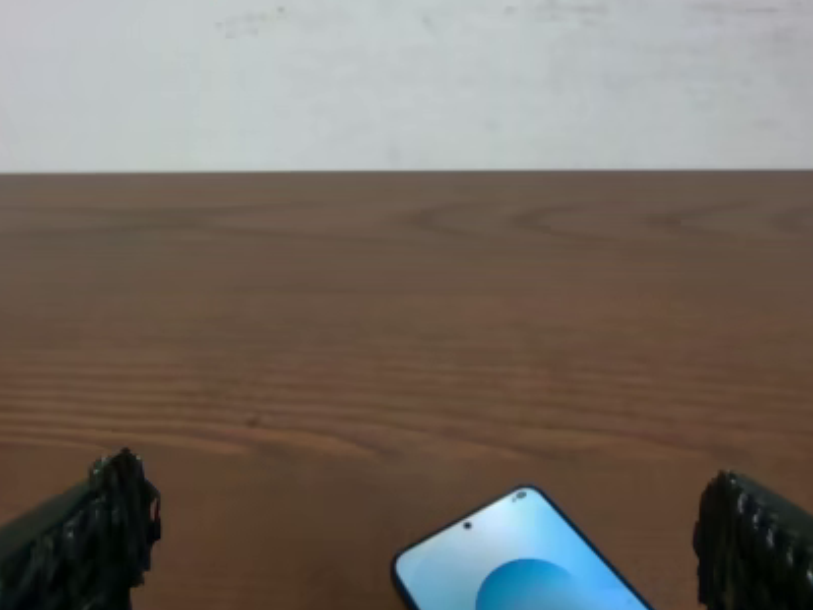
Find the left/right offset of the phone relative to the tips of the gripper. Answer: 3.1cm right
Would the phone remain out ahead of the end effector after it moves 4cm forward? Answer: yes
